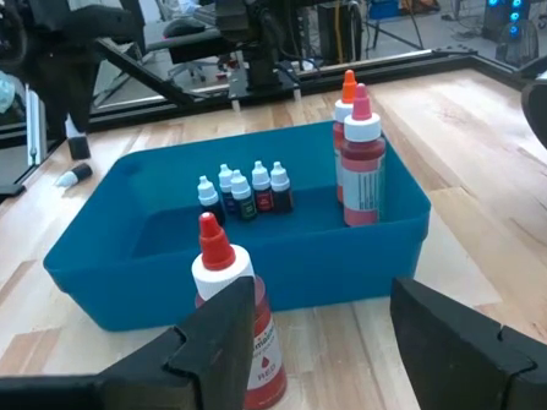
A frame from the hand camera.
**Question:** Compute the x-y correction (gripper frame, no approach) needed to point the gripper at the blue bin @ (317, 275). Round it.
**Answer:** 1 centimeter right / 7 centimeters down.

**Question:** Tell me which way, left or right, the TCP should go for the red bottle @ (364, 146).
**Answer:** Right.

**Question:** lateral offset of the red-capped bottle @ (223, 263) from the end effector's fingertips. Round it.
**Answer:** 4 centimeters left.

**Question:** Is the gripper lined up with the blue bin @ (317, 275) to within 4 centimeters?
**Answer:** No.

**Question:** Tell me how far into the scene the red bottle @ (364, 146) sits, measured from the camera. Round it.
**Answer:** 30 centimeters.

